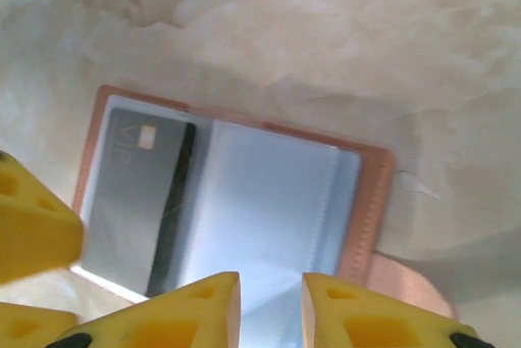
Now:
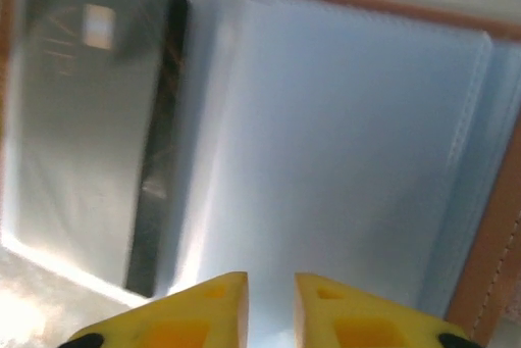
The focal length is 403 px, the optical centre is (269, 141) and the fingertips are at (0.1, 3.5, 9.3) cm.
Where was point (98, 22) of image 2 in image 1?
[147, 135]
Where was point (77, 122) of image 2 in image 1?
[129, 191]
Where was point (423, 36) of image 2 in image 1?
[307, 147]
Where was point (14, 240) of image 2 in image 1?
[80, 268]
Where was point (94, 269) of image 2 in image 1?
[128, 284]
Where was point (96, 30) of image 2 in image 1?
[146, 139]
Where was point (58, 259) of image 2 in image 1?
[107, 279]
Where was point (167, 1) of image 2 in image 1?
[184, 125]
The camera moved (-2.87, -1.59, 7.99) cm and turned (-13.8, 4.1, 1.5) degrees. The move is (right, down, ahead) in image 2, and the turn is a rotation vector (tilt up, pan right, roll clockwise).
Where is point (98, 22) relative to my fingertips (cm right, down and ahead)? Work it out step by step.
Match in image 1: (147, 135)
Lens distortion: small
Without the rotation = (147, 135) rotated by (13.8, -4.1, -1.5) degrees = (109, 38)
Parallax in y = 38 - 22 = 16 px
Pixels from centre = 38 - 141 = -103 px
Depth = (focal length * move down - pixels from centre * move ahead) / parallax = (403 * (-1.59) - (-103) * 7.99) / 16 = (-640.77 - (-822.97)) / 16 = 182.2 / 16 = 11.4 cm
Right of the camera = (x - centre x) * depth / focal length = (98 - 269) * 11.4 / 403 = -4.8 cm
Down from the camera = (y - centre y) * depth / focal length = (22 - 141) * 11.4 / 403 = -3.4 cm
Offset = (right, down, depth) - fingertips = (-4.8, -3.4, 11.4) - (0.1, 3.5, 9.3) = (-4.9, -6.9, 2.1) cm
Between the fingers? no
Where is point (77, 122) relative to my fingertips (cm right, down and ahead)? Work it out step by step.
Match in image 1: (129, 191)
Lens distortion: small
Without the rotation = (129, 191) rotated by (13.8, -4.1, -1.5) degrees = (96, 98)
Parallax in y = 98 - 122 = -24 px
Pixels from centre = 98 - 141 = -43 px
Depth = (focal length * move down - pixels from centre * move ahead) / parallax = (403 * (-1.59) - (-43) * 7.99) / (-24) = (-640.77 - (-343.57)) / (-24) = -297.2 / (-24) = 12.4 cm
Right of the camera = (x - centre x) * depth / focal length = (77 - 269) * 12.4 / 403 = -5.9 cm
Down from the camera = (y - centre y) * depth / focal length = (122 - 141) * 12.4 / 403 = -0.6 cm
Offset = (right, down, depth) - fingertips = (-5.9, -0.6, 12.4) - (0.1, 3.5, 9.3) = (-6.0, -4.1, 3.1) cm
Between the fingers? no
